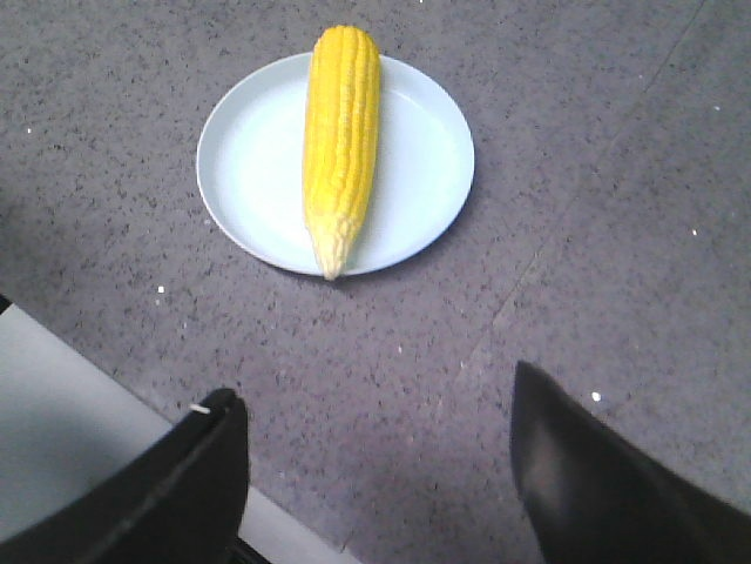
[request] From the gripper camera's point of view, where exactly is the corn? Please answer with x, y, z in cm using the axes x right, y up, z backward.
[reply] -1.7, 13.2, -37.6
